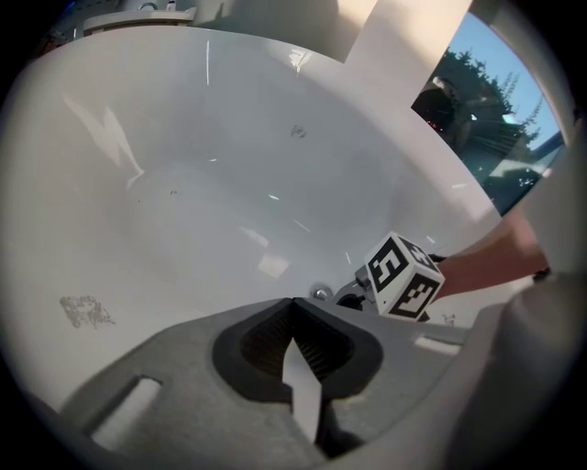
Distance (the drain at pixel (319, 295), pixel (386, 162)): 15.1 inches
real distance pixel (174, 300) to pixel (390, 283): 16.1 inches
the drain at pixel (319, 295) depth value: 14.0 inches
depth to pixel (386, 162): 11.2 inches
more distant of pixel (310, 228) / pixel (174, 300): pixel (310, 228)
